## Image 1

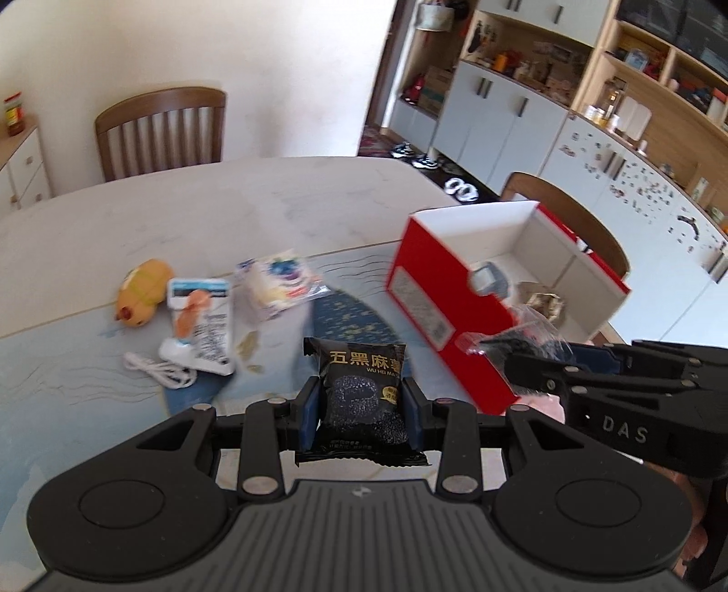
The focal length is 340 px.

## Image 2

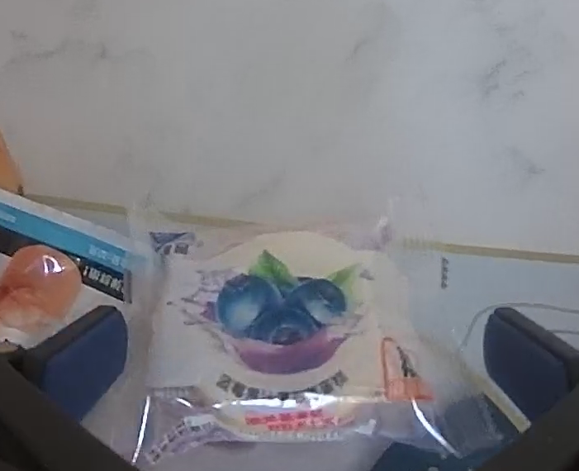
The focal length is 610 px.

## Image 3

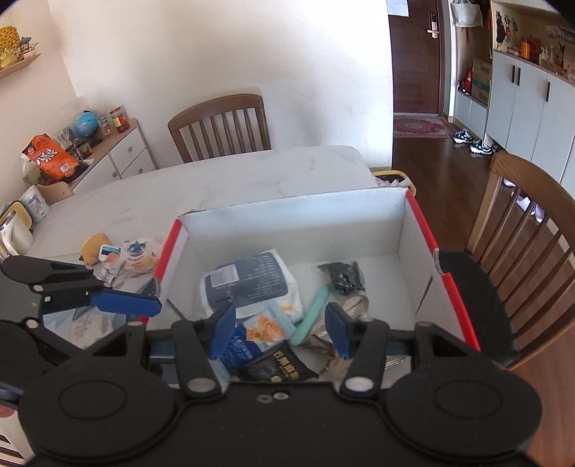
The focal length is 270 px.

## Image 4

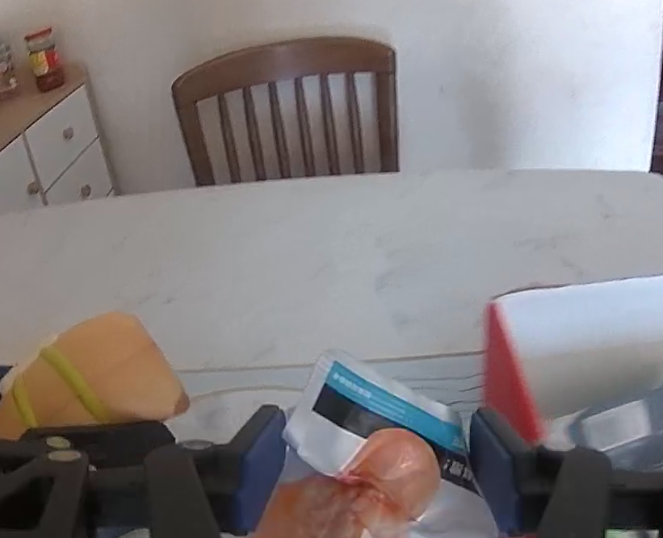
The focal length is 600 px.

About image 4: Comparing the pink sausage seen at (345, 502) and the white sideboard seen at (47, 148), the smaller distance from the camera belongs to the pink sausage.
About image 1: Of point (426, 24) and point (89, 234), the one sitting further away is point (426, 24).
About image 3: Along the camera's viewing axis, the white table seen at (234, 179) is 0.6 meters out.
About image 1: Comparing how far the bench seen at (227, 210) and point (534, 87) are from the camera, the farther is point (534, 87).
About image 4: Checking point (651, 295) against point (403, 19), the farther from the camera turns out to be point (403, 19).
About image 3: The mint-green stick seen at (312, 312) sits 0.3 meters from the camera.
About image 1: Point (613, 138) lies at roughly 1.3 meters from the camera.
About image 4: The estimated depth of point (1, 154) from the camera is 0.9 meters.
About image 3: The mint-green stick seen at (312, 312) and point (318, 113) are 1.1 meters apart.
